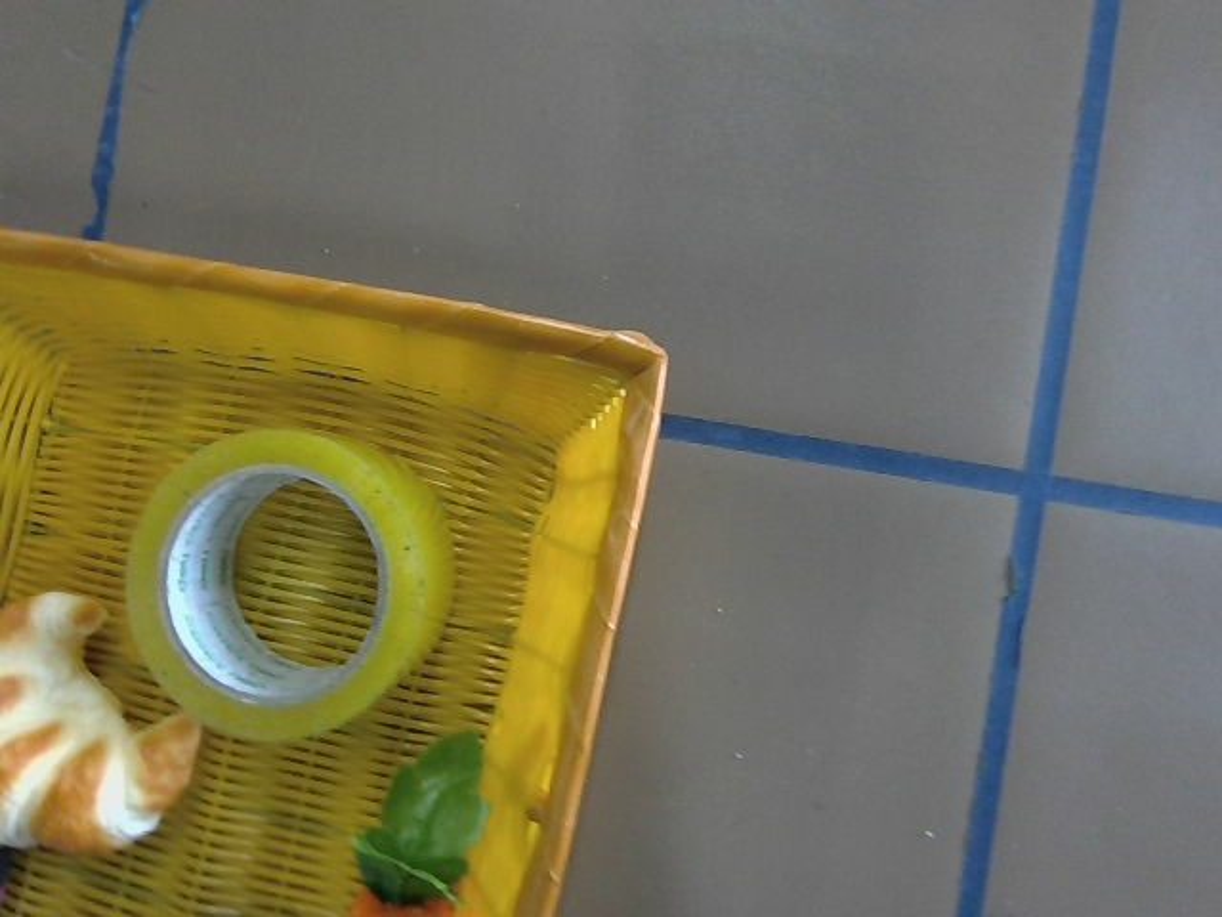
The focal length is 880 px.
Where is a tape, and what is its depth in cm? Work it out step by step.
Location: (249, 692)
Endpoints: (128, 585), (451, 585)
Span in the image = 451 - 128 = 323 px
True span ≈ 11.2 cm
Depth = focal length * true span / span in the image = 880 * 11.2 / 323 = 30.5 cm
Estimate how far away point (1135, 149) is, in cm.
35.2
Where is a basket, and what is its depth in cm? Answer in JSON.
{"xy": [138, 354], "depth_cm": 36.2}
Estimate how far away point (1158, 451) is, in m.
0.35
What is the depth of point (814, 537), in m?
0.35
